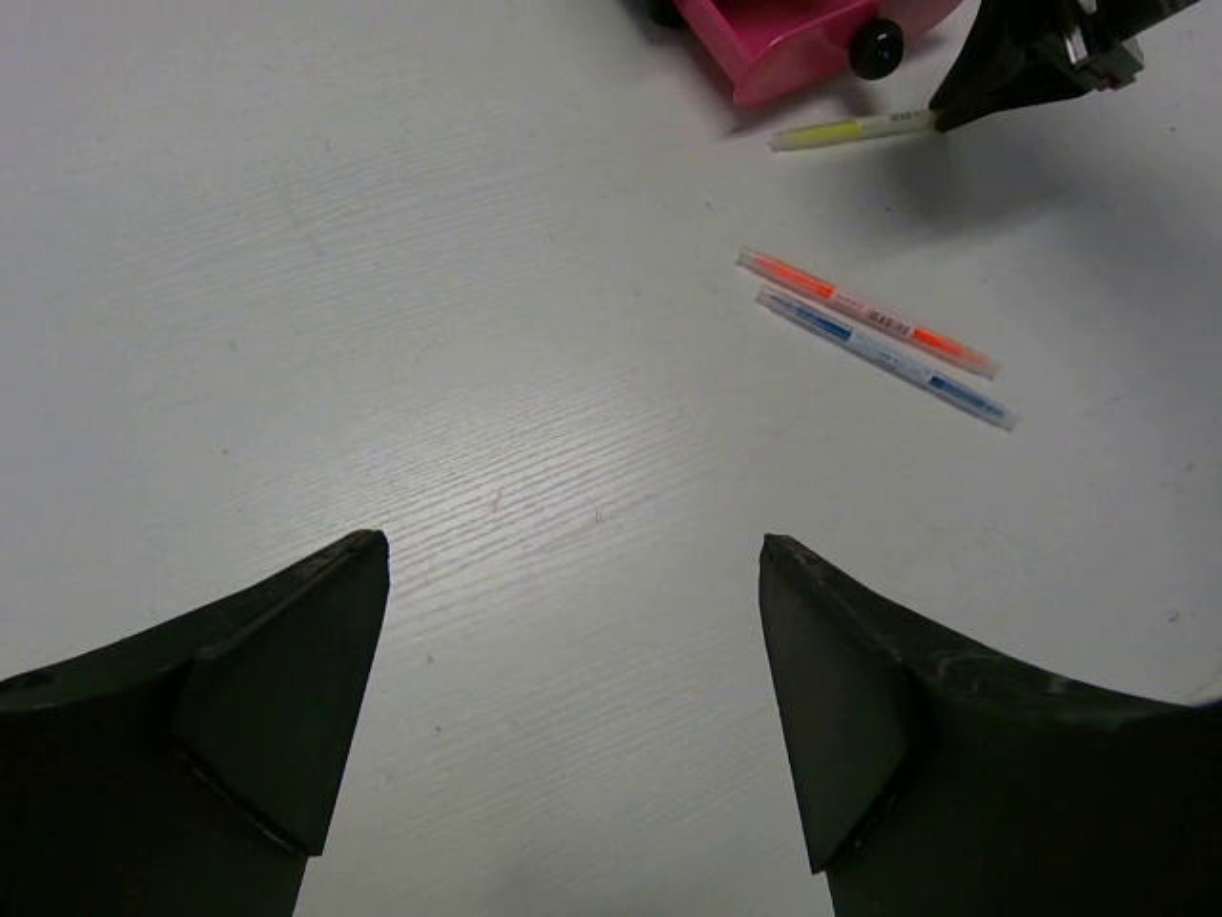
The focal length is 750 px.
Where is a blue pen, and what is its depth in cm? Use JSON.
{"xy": [808, 316], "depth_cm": 39.6}
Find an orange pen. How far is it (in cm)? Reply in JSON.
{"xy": [757, 262], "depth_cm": 40.1}
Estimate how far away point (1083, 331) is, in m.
0.42
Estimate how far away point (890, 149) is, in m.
0.44
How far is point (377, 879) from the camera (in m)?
0.30
